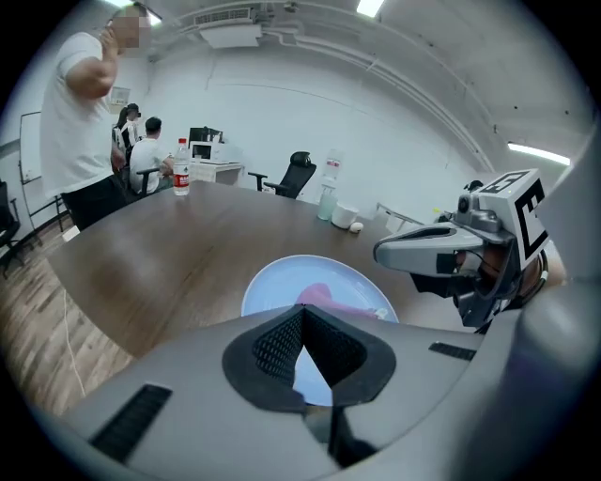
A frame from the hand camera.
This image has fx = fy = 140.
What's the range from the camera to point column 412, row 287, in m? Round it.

0.35 m

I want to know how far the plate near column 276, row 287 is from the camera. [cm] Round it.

24 cm

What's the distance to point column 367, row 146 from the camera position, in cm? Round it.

225 cm

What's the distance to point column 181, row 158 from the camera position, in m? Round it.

0.42 m

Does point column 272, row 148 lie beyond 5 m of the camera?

No

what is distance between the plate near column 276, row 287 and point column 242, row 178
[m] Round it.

2.77 m

